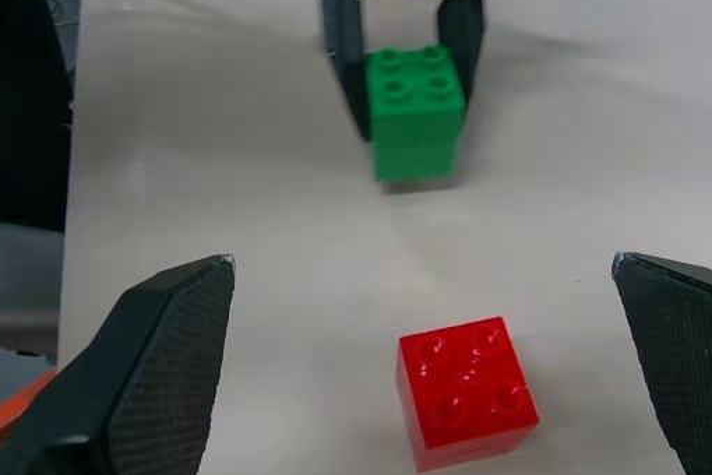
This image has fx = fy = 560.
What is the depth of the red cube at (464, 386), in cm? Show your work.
True size ≈ 3.7 cm
Opposite edges: (451, 326), (481, 457)
Apparent size = sqrt((481 - 451)^2 + (457 - 326)^2) = 134 px
Depth = focal length * true size / apparent size = 560 * 3.7 / 134 = 15.5 cm
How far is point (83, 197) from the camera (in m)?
0.217
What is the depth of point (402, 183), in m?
0.219
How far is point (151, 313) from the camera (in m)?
0.070
